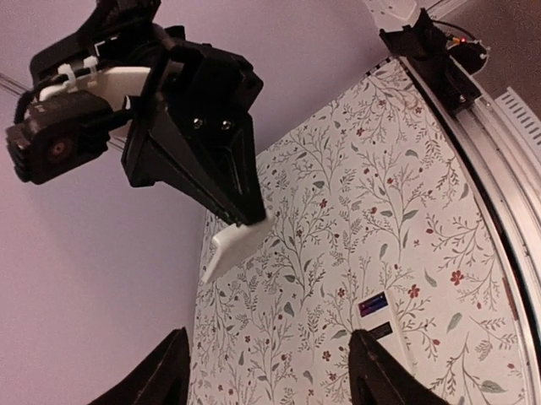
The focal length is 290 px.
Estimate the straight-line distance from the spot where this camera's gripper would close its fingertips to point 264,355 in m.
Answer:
0.467

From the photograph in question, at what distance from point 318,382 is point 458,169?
38.9 centimetres

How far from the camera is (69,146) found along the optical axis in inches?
4.60

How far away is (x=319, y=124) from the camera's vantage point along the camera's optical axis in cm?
65.8

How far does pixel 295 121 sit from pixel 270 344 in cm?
57.4

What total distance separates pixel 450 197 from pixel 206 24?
1.948 feet

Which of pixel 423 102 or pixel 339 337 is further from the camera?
pixel 423 102

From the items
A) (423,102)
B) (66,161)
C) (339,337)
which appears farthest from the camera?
(423,102)

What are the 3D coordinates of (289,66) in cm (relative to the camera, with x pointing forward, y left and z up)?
(65.4, -5.3, 32.4)

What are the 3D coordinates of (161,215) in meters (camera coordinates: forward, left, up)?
(0.832, 0.321, -0.051)

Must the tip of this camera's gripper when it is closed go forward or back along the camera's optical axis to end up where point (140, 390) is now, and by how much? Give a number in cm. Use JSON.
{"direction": "back", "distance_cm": 3.8}

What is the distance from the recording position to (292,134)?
727 mm

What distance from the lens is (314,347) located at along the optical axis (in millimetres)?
422

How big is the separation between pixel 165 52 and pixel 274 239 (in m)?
0.507

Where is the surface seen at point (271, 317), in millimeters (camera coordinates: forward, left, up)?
(522, -7, -228)

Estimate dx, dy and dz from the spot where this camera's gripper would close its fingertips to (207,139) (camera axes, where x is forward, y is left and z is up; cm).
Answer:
(7.3, 3.6, 8.7)

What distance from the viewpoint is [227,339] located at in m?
0.587

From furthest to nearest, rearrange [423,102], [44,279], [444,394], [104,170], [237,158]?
[104,170] → [44,279] → [423,102] → [444,394] → [237,158]

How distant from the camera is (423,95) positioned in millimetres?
454

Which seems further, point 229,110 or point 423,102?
point 423,102

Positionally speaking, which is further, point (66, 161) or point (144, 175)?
point (144, 175)

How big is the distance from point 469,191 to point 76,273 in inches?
31.54

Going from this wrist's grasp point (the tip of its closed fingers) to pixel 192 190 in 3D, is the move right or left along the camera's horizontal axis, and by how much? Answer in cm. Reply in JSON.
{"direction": "left", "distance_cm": 4.1}

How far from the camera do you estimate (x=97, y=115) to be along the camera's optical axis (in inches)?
4.83

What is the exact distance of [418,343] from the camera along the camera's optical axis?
307 millimetres

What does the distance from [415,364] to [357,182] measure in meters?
0.320

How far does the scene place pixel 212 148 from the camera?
175 mm
